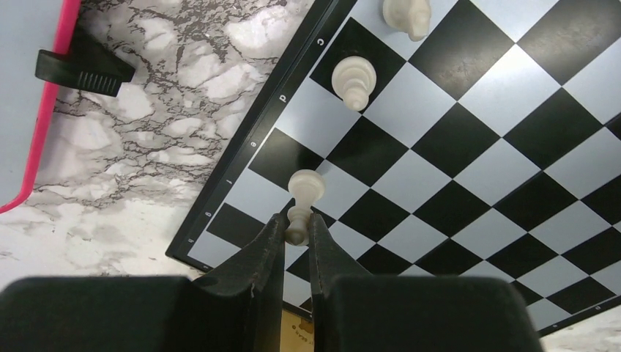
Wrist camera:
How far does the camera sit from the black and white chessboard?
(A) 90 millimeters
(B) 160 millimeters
(B)
